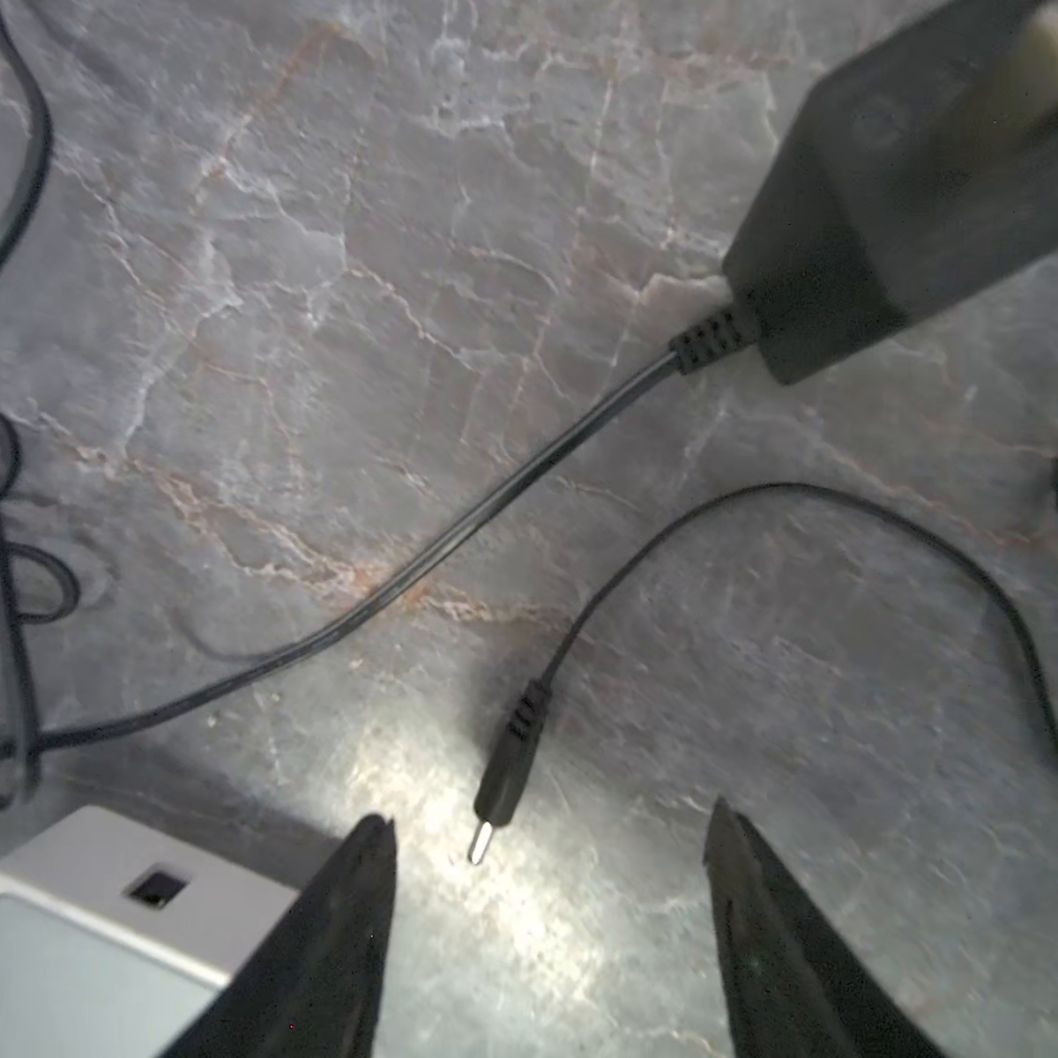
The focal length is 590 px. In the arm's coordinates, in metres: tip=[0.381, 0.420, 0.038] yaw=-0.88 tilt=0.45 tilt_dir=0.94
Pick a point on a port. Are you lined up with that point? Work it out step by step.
Port: pixel (155, 886)
Spot straight below the gripper: (557, 779)
Error right in the image ≈ -0.078 m
Error up in the image ≈ -0.019 m
Image right, in the arm's axes = (cos(yaw), sin(yaw)) = (cos(-0.88), sin(-0.88)) = (0.637, -0.771)
Image up, in the arm's axes = (-sin(yaw), cos(yaw)) = (0.771, 0.637)
Move = error right × image right + error up × image up = -0.078 × (0.637, -0.771) + (-0.019) × (0.771, 0.637) = (-0.064, 0.048) m
Goal = tip + move = (0.381, 0.420) + (-0.064, 0.048) = (0.317, 0.468) m
Length of the move = √((-0.064)² + 0.048²) = 0.080 m
Lined up (within 0.02 m)? 0.080 ≥ 0.02, so no
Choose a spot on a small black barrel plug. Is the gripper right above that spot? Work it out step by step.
Small black barrel plug: pixel (506, 778)
Spot straight below the gripper: (557, 779)
Error right in the image ≈ -0.009 m
Error up in the image ≈ 0.003 m
Image right, in the arm's axes = (cos(yaw), sin(yaw)) = (cos(-0.88), sin(-0.88)) = (0.637, -0.771)
Image up, in the arm's axes = (-sin(yaw), cos(yaw)) = (0.771, 0.637)
Move = error right × image right + error up × image up = -0.009 × (0.637, -0.771) + 0.003 × (0.771, 0.637) = (-0.003, 0.009) m
Goal = tip + move = (0.381, 0.420) + (-0.003, 0.009) = (0.378, 0.429) m
Length of the move = √((-0.003)² + 0.009²) = 0.009 m
Lined up (within 0.02 m)? 0.009 < 0.02, so yes
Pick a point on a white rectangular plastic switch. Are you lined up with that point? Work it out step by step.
White rectangular plastic switch: pixel (80, 961)
Spot straight below the gripper: (557, 779)
Error right in the image ≈ -0.086 m
Error up in the image ≈ -0.027 m
Image right, in the arm's axes = (cos(yaw), sin(yaw)) = (cos(-0.88), sin(-0.88)) = (0.637, -0.771)
Image up, in the arm's axes = (-sin(yaw), cos(yaw)) = (0.771, 0.637)
Move = error right × image right + error up × image up = -0.086 × (0.637, -0.771) + (-0.027) × (0.771, 0.637) = (-0.076, 0.049) m
Goal = tip + move = (0.381, 0.420) + (-0.076, 0.049) = (0.305, 0.469) m
Length of the move = √((-0.076)² + 0.049²) = 0.090 m
Lined up (within 0.02 m)? 0.090 ≥ 0.02, so no
